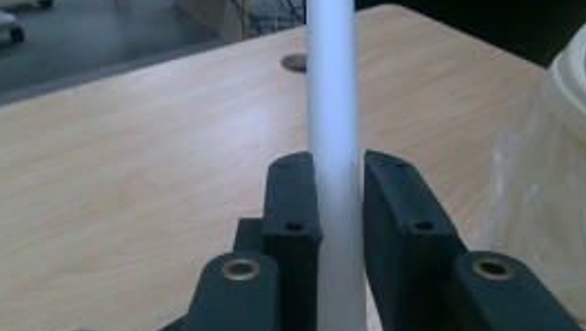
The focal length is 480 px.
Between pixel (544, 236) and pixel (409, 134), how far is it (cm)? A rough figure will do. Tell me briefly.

My estimate is 20cm.

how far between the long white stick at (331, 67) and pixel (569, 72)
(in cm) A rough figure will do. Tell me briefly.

I get 22cm.

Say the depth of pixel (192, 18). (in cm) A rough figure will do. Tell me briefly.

Approximately 207cm.

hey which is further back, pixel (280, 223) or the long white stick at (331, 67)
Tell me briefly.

The long white stick at (331, 67) is further away.

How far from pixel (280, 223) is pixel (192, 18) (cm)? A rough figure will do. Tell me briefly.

About 213cm.

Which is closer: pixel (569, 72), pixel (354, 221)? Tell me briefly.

That would be pixel (354, 221).

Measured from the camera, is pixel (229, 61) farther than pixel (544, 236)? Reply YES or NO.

YES

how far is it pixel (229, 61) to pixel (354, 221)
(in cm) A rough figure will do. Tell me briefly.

The distance is about 49cm.

